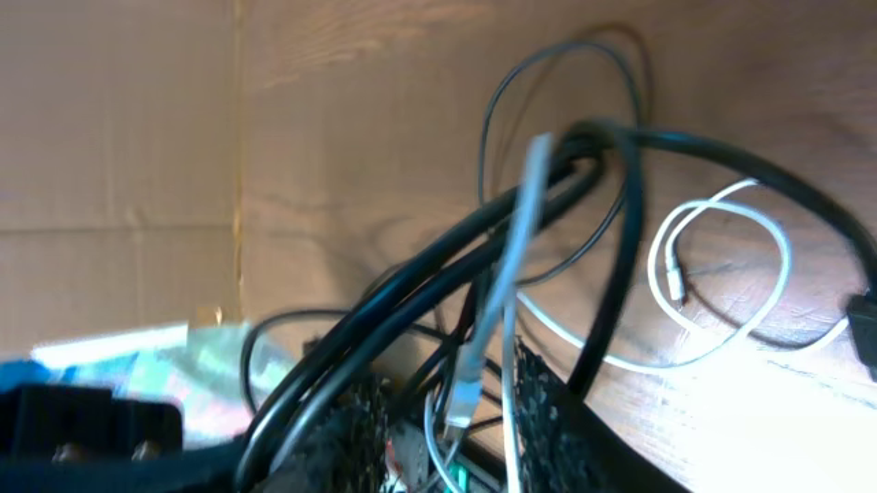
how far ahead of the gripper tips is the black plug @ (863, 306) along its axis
0.101 m

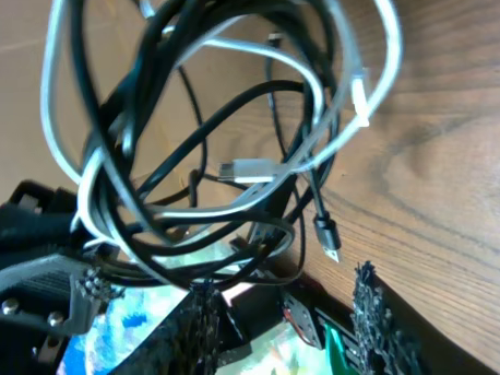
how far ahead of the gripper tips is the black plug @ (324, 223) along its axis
0.094 m

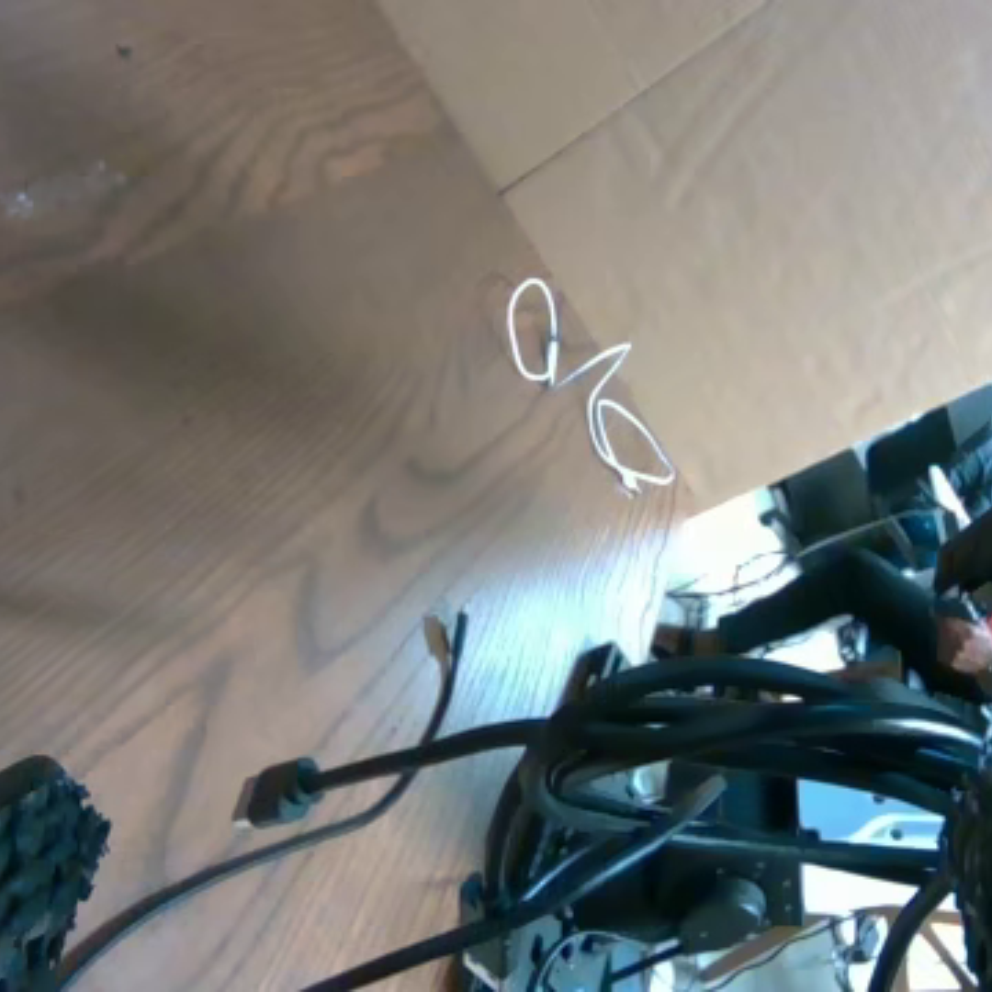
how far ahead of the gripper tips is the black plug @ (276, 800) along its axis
0.220 m

